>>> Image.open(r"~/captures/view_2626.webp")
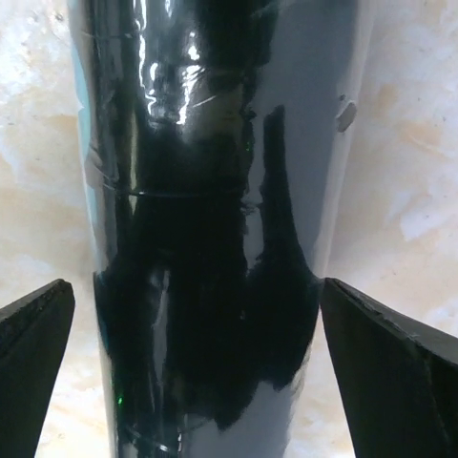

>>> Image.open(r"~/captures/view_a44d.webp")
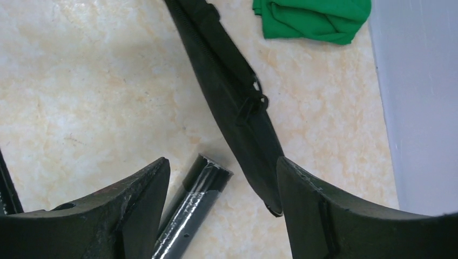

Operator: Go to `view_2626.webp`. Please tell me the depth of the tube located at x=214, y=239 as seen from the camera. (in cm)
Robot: 10.3 cm
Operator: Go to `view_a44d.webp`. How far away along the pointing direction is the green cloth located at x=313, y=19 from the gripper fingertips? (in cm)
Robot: 35.5 cm
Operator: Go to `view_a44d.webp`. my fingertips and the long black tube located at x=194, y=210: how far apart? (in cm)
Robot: 24.1 cm
